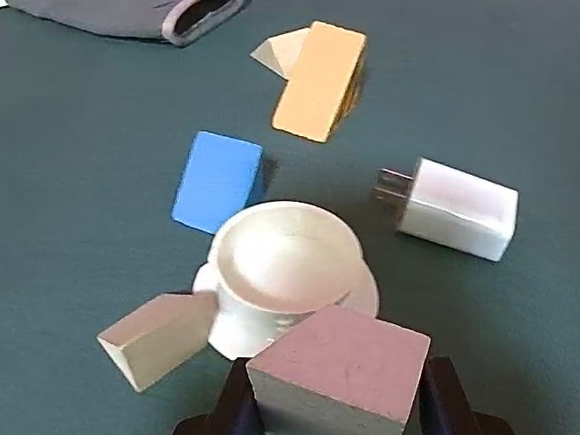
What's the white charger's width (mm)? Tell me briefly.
31 mm or so.
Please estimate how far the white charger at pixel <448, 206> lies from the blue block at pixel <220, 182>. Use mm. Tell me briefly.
approx 90 mm
